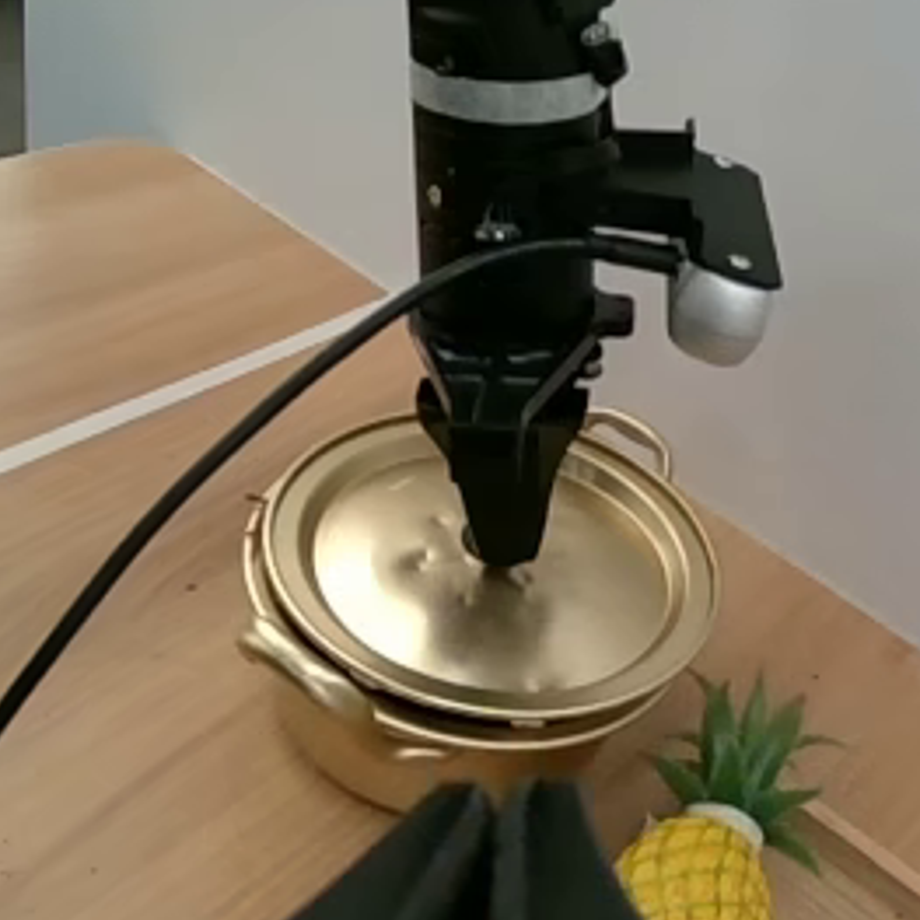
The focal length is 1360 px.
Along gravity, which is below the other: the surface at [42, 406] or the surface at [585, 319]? the surface at [42, 406]
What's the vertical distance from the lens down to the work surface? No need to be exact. 41 cm
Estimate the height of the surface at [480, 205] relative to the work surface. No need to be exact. 22 cm
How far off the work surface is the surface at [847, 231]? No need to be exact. 17 cm
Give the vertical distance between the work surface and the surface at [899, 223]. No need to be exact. 18 cm
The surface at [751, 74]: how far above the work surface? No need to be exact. 21 cm
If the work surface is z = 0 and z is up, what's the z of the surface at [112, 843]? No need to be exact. 0 cm
